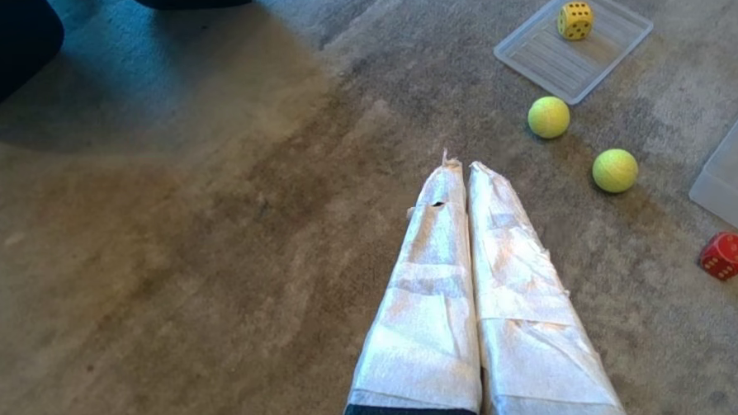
Operator: Which one is closer to the lens, the surface at 313,313 or the surface at 29,161, in this image?
(A) the surface at 313,313 (B) the surface at 29,161
Robot: (A) the surface at 313,313
Operator: Which one is closer to the lens, the surface at 661,203 or the surface at 713,30, in this image?
(A) the surface at 661,203 (B) the surface at 713,30
Robot: (A) the surface at 661,203
Operator: Give the depth of the surface at 174,195 relative to the camera.
(A) 1477 mm (B) 857 mm (C) 2544 mm (D) 4383 mm
Robot: (B) 857 mm
